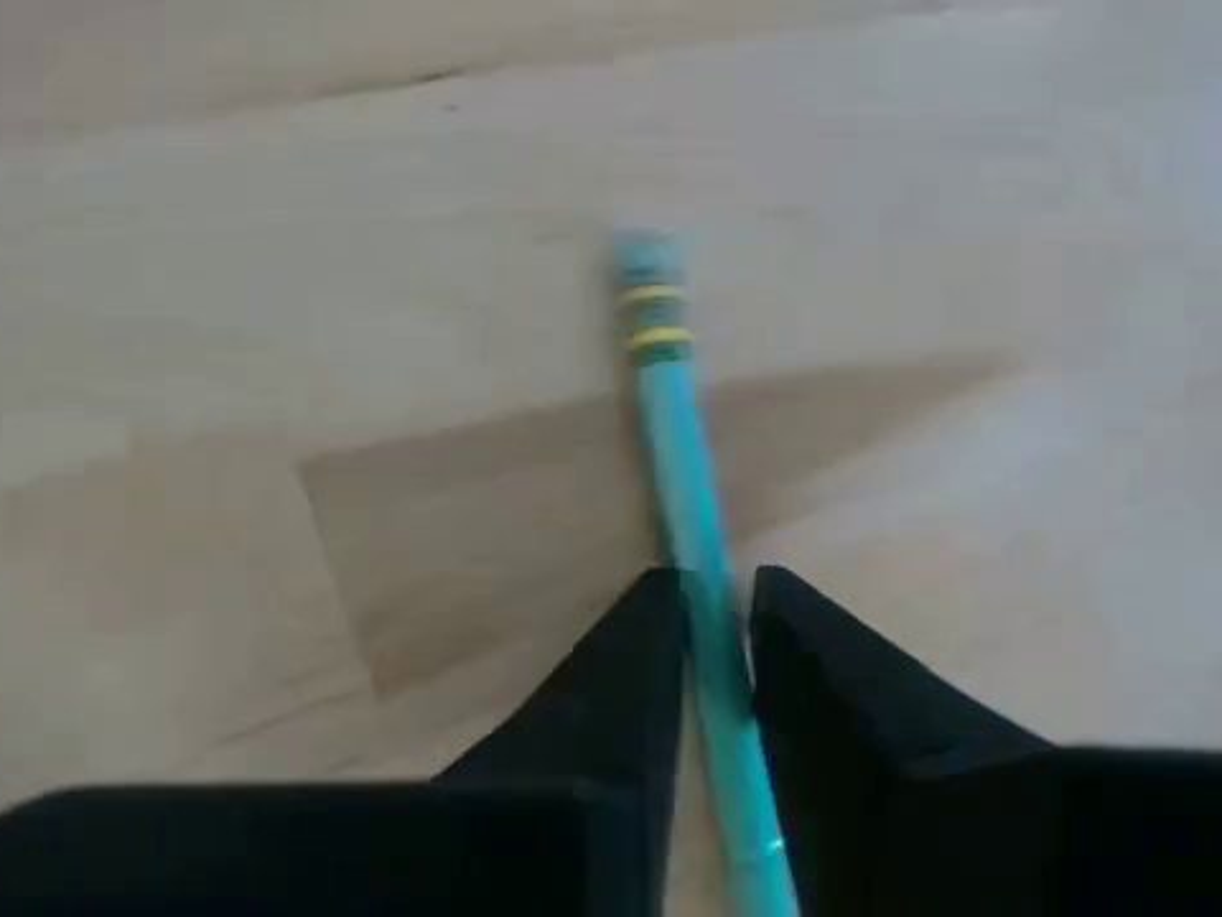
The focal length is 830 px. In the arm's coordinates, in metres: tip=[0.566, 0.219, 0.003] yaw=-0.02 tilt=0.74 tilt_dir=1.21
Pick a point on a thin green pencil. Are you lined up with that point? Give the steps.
Thin green pencil: at (670, 411)
Going straight down, the gripper lands at: (706, 602)
Gap right in the picture ≈ -0.012 m
Gap up in the picture ≈ 0.018 m
Picture right, in the arm's axes = (cos(yaw), sin(yaw)) = (cos(-0.02), sin(-0.02)) = (1.000, -0.020)
Picture up, in the arm's axes = (-sin(yaw), cos(yaw)) = (0.020, 1.000)
Move = gap right * picture right + gap up * picture up = -0.012 * (1.000, -0.020) + 0.018 * (0.020, 1.000) = (-0.012, 0.018) m
Target = tip + move = (0.566, 0.219) + (-0.012, 0.018) = (0.554, 0.237) m
Distance to move = sqrt((-0.012)^2 + 0.018^2) = 0.022 m
Lined up (within 0.02 m)? 0.022 >= 0.02, so no
